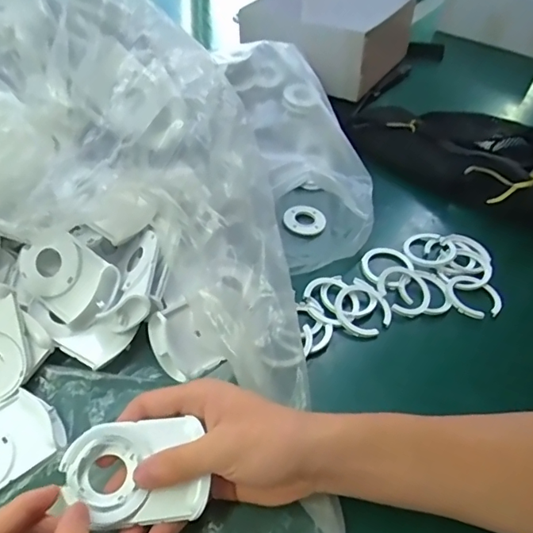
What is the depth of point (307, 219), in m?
0.522
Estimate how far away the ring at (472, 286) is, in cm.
46.5
